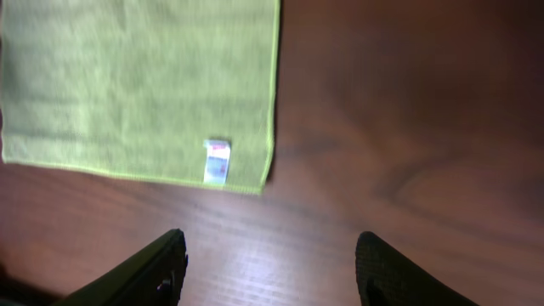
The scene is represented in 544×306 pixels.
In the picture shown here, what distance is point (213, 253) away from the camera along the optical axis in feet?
0.803

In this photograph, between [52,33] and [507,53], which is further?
[52,33]

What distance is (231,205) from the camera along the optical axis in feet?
0.784

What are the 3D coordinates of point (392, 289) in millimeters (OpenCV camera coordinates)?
(31, 35, 70)

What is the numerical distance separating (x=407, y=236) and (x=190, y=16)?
0.253 m

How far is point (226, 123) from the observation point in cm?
23.6

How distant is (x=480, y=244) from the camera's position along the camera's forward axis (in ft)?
0.638

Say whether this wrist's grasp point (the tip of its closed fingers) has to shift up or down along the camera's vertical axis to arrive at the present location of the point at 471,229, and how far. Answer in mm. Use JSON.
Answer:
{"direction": "down", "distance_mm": 21}

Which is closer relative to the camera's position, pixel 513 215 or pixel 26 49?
pixel 513 215

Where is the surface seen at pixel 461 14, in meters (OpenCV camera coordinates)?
(0.135, -0.096, 0.192)

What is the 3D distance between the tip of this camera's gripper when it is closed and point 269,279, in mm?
157

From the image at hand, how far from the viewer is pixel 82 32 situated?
26.9 centimetres

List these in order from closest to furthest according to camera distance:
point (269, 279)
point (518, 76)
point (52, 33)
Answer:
point (518, 76) → point (269, 279) → point (52, 33)

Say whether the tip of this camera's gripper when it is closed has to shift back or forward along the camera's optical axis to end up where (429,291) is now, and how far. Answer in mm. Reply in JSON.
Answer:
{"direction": "back", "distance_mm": 37}

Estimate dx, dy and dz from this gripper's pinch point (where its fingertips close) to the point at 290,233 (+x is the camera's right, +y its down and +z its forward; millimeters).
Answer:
(17, 32, 132)

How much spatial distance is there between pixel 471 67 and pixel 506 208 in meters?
0.101

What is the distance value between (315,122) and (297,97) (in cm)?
2.6

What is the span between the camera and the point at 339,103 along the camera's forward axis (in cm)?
21.4

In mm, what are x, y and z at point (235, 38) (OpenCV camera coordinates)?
(-28, -95, 231)

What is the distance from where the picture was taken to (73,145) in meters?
0.277

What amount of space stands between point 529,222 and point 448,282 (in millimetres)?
68

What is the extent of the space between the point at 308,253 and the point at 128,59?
0.778 feet

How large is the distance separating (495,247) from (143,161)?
291mm

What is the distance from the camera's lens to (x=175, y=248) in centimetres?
8.5

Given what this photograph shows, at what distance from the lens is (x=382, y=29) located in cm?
20.5

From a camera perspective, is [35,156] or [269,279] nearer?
[269,279]

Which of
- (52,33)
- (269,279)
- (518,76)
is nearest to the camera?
(518,76)
